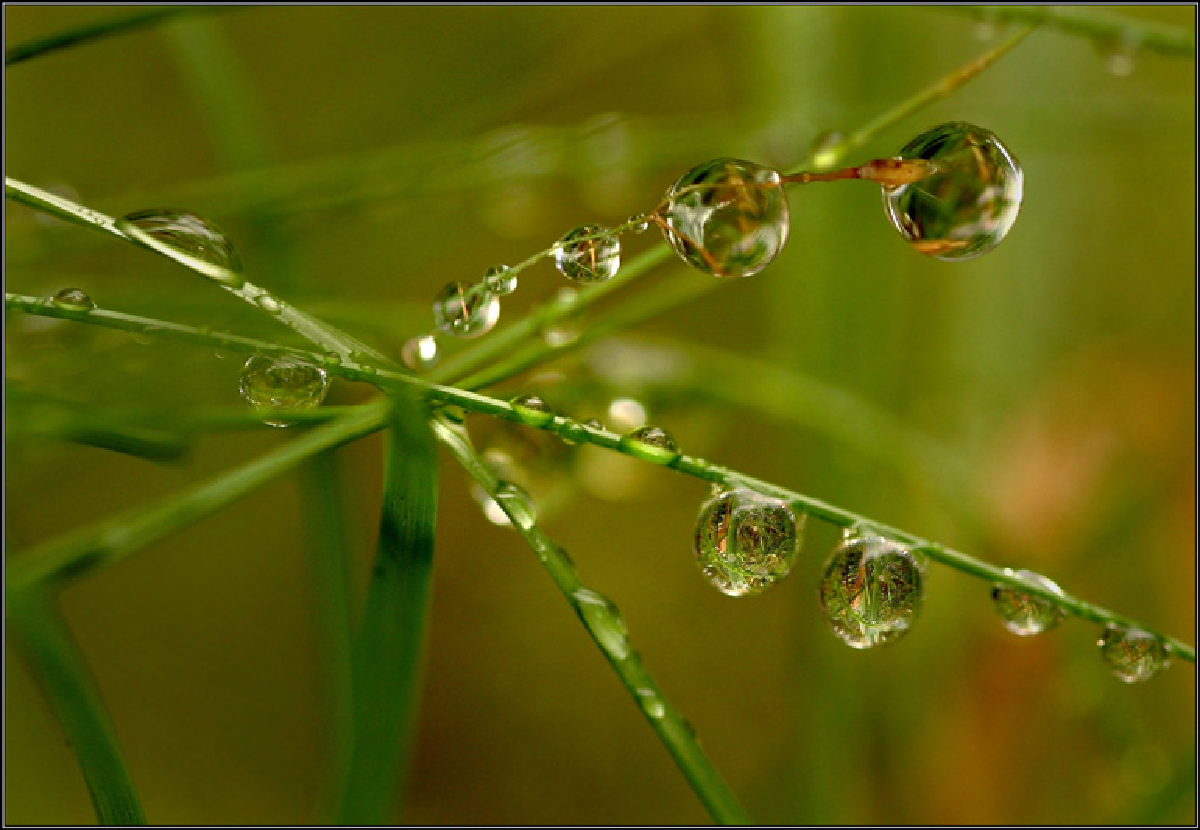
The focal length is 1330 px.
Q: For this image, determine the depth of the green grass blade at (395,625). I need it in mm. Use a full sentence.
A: The depth of the green grass blade at (395,625) is 39 millimetres.
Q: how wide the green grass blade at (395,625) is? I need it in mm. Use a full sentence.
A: The green grass blade at (395,625) is roughly 2 millimetres across.
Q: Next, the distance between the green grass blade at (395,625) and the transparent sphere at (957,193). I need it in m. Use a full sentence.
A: The real-world distance between the green grass blade at (395,625) and the transparent sphere at (957,193) is approximately 0.021 metres.
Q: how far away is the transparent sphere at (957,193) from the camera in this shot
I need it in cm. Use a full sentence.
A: Seen from the camera, the transparent sphere at (957,193) lies at a depth of 3.8 centimetres.
